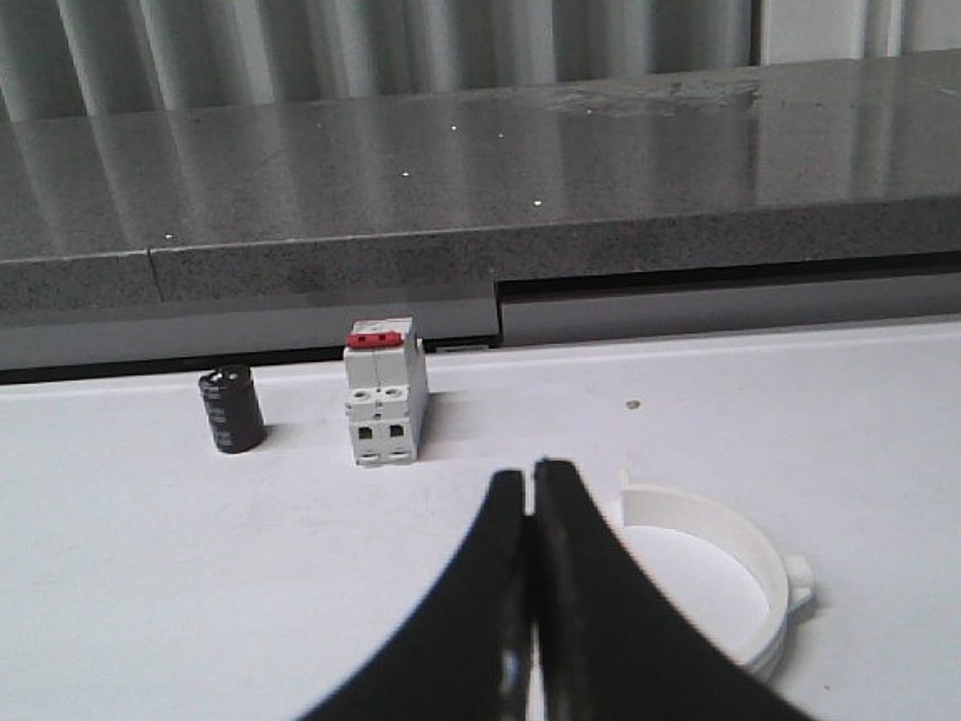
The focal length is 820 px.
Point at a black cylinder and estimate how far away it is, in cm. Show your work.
Position in the image: (231, 411)
Edge pixels: (221, 366), (245, 451)
Apparent size = sqrt((245 - 221)**2 + (451 - 366)**2) = 88 px
True size ~ 5.4 cm
Depth = focal length * true size / apparent size = 820 * 5.4 / 88 = 50.3 cm
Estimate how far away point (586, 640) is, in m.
0.073
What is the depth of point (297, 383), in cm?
57.5
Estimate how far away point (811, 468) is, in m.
0.443
